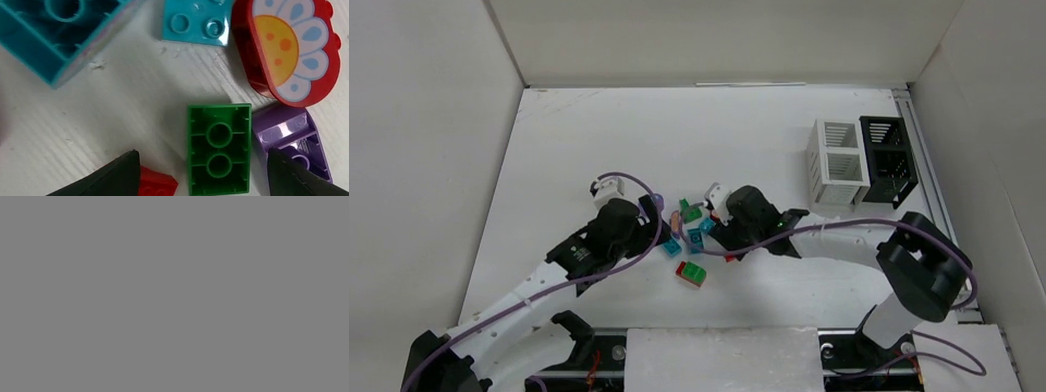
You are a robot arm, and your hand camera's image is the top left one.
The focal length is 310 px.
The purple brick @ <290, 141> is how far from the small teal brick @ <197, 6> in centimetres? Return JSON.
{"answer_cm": 8.2}

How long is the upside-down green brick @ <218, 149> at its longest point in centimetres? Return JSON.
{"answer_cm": 4.6}

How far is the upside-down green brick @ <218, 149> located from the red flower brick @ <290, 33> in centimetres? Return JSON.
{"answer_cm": 6.6}

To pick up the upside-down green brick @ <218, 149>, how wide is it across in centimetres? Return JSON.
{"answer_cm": 3.2}

